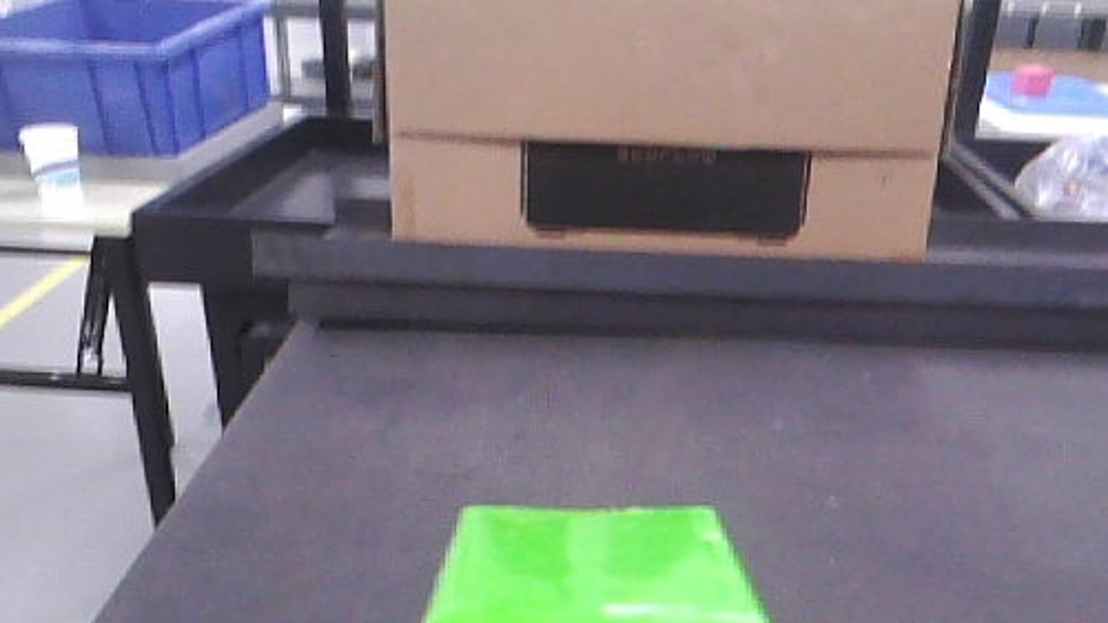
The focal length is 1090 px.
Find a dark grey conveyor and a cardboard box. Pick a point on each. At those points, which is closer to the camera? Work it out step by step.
Dark grey conveyor: pixel (953, 559), depth ≈ 66.7 cm
Cardboard box: pixel (668, 105), depth ≈ 89.3 cm
Depths: 66.7 < 89.3
Answer: dark grey conveyor
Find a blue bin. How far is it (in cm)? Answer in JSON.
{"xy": [98, 67], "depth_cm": 139.7}
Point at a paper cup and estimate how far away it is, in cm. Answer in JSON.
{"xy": [47, 156], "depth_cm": 136.2}
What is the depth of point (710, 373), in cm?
89.7
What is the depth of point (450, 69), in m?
0.884
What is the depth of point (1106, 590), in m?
0.642
